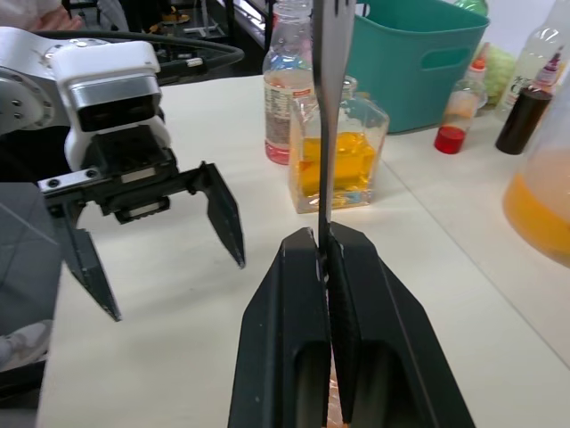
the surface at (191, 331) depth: 0.287m
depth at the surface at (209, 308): 0.304m
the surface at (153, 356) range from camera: 0.272m
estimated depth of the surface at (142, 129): 0.206m
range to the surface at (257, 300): 0.070m
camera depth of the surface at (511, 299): 0.321m
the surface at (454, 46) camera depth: 0.446m
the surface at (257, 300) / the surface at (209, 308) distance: 0.250m
